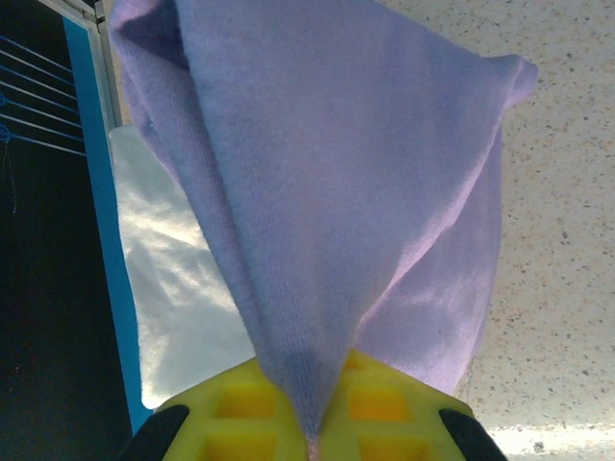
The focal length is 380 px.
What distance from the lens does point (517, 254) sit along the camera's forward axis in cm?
29.8

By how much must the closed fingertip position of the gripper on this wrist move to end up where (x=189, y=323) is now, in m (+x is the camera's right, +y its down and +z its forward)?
(-0.092, 0.037, 0.193)

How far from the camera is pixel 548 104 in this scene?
0.967ft

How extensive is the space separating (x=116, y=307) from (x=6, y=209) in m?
0.149

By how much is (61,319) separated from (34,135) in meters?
0.196

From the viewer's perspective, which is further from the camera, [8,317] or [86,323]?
[86,323]

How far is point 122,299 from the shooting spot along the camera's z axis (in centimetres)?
42.6

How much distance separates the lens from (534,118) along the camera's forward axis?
29.7 centimetres

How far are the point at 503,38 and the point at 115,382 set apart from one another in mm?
510

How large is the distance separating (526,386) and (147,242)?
1.053ft

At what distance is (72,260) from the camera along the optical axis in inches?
15.76

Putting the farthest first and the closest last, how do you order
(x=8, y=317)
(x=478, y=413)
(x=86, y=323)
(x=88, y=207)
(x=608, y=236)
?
1. (x=88, y=207)
2. (x=86, y=323)
3. (x=8, y=317)
4. (x=478, y=413)
5. (x=608, y=236)

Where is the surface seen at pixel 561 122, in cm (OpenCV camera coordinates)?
(20.0, -8.5, 29.2)

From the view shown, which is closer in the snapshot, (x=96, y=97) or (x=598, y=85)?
(x=598, y=85)

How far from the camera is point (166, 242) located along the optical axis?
0.294 meters

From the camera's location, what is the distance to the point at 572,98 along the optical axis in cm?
29.0

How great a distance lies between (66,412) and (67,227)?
18.7cm

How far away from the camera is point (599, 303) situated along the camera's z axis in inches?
11.00

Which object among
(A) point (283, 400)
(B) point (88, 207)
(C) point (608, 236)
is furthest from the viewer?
(B) point (88, 207)

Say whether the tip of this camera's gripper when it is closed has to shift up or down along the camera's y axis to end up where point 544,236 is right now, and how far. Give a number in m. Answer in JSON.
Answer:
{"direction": "up", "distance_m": 0.029}

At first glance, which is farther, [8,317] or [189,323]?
[8,317]

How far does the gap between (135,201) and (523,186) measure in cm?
30.9

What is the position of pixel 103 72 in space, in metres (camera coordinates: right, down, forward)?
(-0.248, -0.192, 0.450)

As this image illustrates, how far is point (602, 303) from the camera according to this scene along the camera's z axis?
27.9cm

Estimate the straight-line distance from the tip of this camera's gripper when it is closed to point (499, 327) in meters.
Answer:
0.261

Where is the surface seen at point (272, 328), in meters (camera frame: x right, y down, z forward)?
(-0.006, 0.017, 0.066)

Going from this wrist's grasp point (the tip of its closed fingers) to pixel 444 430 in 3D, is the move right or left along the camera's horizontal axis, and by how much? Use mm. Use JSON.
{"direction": "right", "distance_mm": 20}
